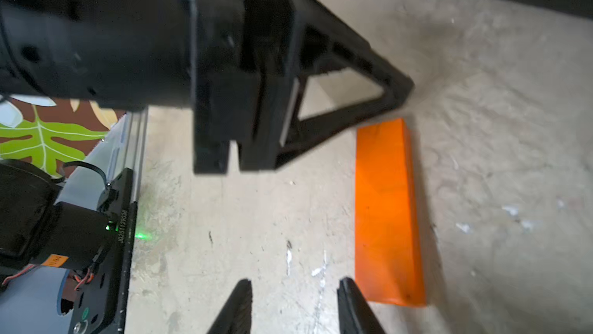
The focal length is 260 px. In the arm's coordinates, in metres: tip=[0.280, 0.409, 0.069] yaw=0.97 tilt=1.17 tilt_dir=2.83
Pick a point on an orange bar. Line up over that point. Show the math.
Orange bar: at (389, 276)
Going straight down, the gripper lands at: (357, 309)
Error right in the picture ≈ 0.023 m
Error up in the picture ≈ 0.010 m
Picture right, in the arm's axes = (cos(yaw), sin(yaw)) = (cos(0.97), sin(0.97)) = (0.565, 0.825)
Picture up, in the arm's axes = (-sin(yaw), cos(yaw)) = (-0.825, 0.565)
Move = error right × picture right + error up × picture up = 0.023 × (0.565, 0.825) + 0.010 × (-0.825, 0.565) = (0.005, 0.025) m
Goal = tip + move = (0.280, 0.409) + (0.005, 0.025) = (0.285, 0.434) m
Distance to move = √(0.005² + 0.025²) = 0.025 m
Lined up before moving (within 0.02 m)? 0.025 ≥ 0.02, so no
